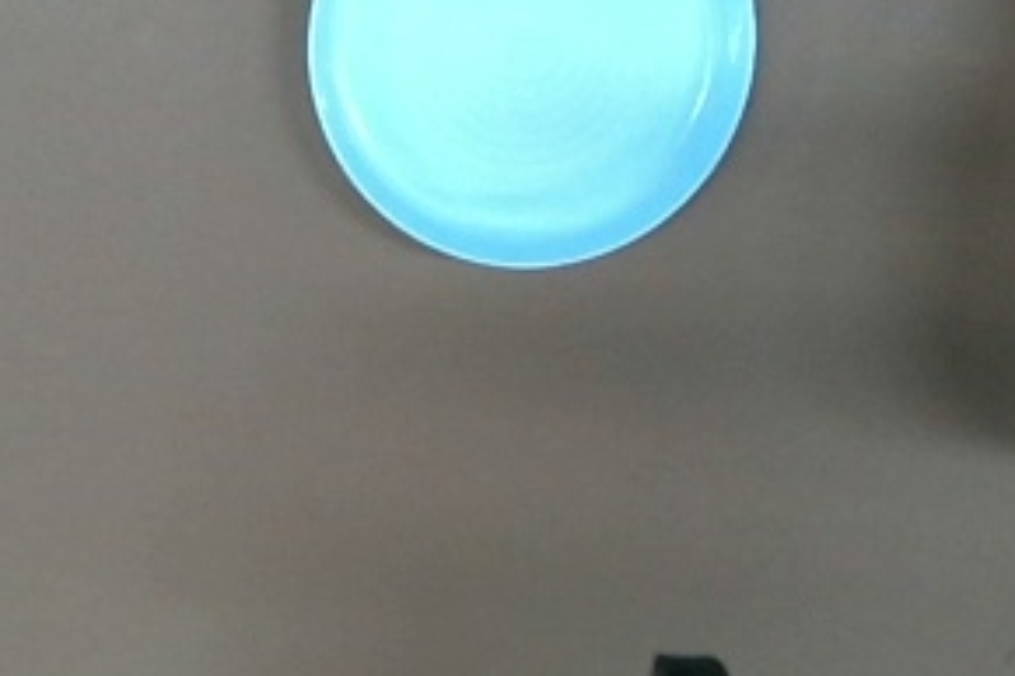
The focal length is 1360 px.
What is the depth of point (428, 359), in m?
0.604
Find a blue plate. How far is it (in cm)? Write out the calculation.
Position in the image: (537, 12)
Opposite edges: (309, 43), (754, 43)
Size in the image = 754 - 309 = 445 px
Actual size ≈ 18.5 cm
Distance from the camera = focal length × actual size / size in the image = 1360 × 18.5 / 445 = 56.5 cm
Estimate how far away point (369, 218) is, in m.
0.592
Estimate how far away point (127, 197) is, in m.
0.588
